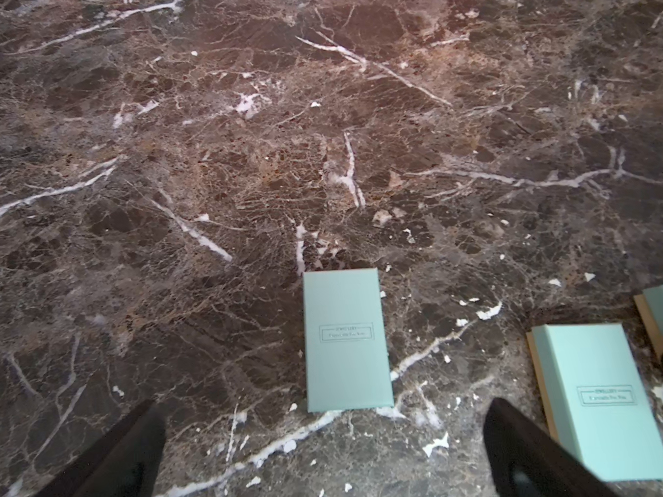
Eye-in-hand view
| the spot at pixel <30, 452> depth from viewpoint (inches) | 8.2 |
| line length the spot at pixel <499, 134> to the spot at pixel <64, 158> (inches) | 15.3 |
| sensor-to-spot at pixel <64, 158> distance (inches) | 10.9 |
